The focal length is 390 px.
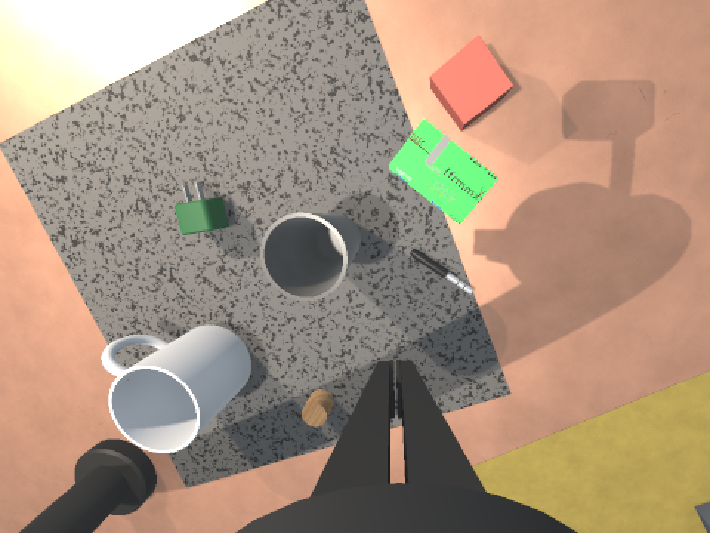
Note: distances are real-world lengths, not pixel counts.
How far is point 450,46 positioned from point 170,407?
430 millimetres

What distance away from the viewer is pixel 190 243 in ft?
1.380

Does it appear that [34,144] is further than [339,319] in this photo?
Yes

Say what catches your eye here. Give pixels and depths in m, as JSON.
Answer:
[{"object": "cube", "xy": [469, 83], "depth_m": 0.292}, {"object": "charger", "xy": [200, 213], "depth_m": 0.371}, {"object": "cup", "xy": [309, 253], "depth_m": 0.367}, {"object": "cylinder", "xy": [317, 407], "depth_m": 0.401}, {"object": "plug", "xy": [440, 270], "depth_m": 0.363}, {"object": "card", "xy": [443, 172], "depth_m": 0.352}]

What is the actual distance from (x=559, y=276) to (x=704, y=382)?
1.001 m

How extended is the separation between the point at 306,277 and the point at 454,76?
0.196 meters

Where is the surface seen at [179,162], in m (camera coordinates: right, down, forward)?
(-0.169, -0.101, 0.404)

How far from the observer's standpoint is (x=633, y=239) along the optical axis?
329 millimetres

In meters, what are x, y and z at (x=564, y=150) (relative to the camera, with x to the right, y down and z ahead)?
(0.183, -0.101, 0.327)

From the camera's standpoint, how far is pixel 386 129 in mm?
355

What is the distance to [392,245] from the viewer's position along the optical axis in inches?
14.82

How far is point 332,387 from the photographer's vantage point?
0.423 metres

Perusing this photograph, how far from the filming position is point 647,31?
0.296 metres

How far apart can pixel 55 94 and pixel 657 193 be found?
571 mm

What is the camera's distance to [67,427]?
507mm

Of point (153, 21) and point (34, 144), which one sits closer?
point (153, 21)

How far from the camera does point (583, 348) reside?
359 millimetres
